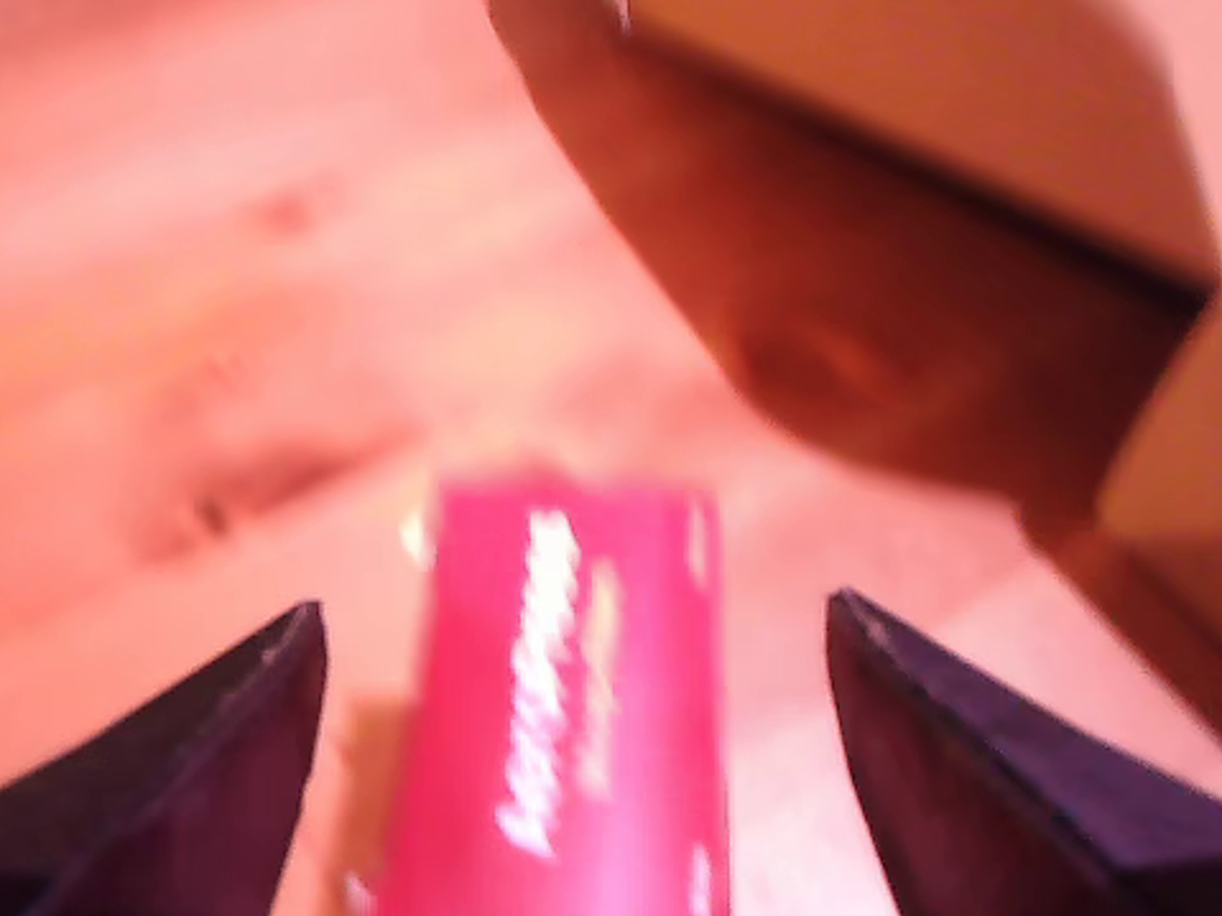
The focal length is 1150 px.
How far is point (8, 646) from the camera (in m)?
0.220
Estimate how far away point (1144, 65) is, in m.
0.184
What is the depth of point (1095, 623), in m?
0.220
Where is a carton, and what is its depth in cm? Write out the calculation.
Location: (557, 736)
Edges: (409, 728), (715, 728)
Size in the image = 715 - 409 = 306 px
Real size ≈ 3.7 cm
Distance = focal length · real size / size in the image = 1150 · 3.7 / 306 = 13.9 cm
